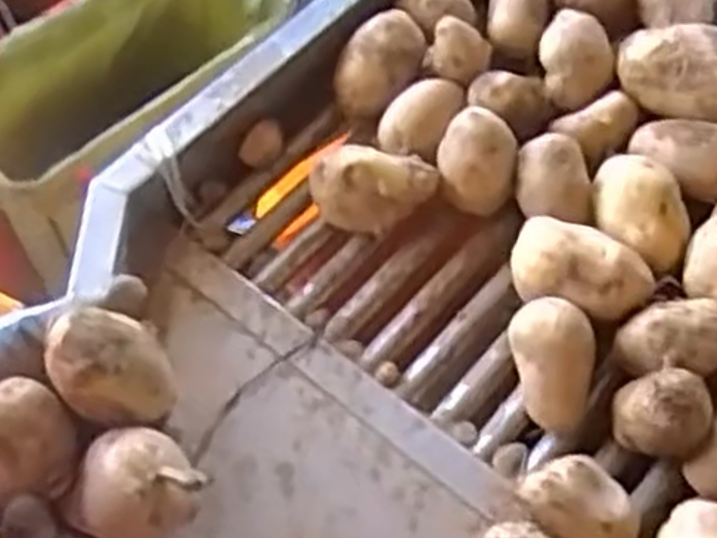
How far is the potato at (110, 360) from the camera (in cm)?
53.1
